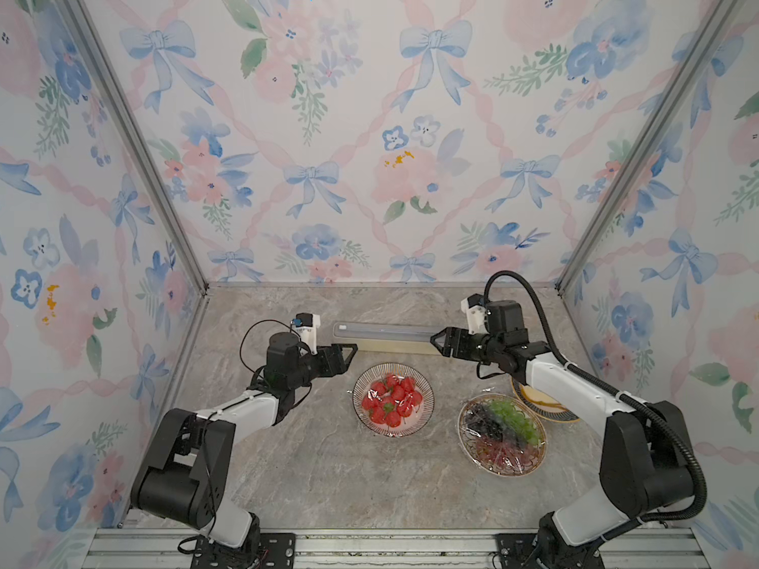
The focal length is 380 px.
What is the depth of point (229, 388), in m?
0.997
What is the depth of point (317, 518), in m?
0.804
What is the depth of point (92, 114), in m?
0.776
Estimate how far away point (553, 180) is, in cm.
99.2
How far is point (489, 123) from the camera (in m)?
0.889
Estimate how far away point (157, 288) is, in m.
1.029
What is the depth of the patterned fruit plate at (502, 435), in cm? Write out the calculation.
Opposite edges: (502, 393), (502, 477)
Real size ≈ 20.2 cm
Apparent size = 477 − 393 = 84 px
Distance from the camera = focal length × real size ÷ apparent size = 380 × 20.2 ÷ 84 = 91.4 cm
